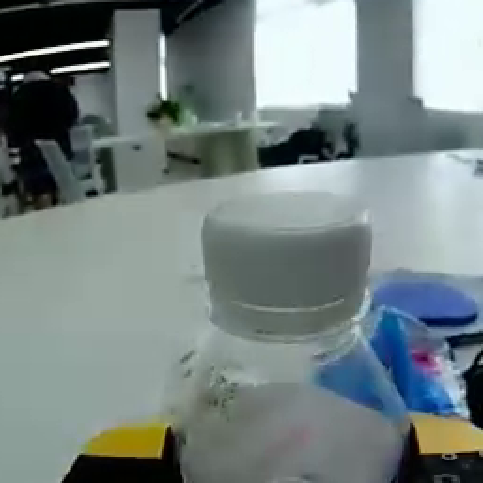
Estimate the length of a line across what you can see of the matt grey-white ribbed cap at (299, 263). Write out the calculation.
True span ≈ 3.2 cm
Opposite edges: (203, 263), (369, 263)
Span in the image = 369 - 203 = 166 px
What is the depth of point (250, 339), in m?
0.074
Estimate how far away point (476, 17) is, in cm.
211.0
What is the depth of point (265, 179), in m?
0.999
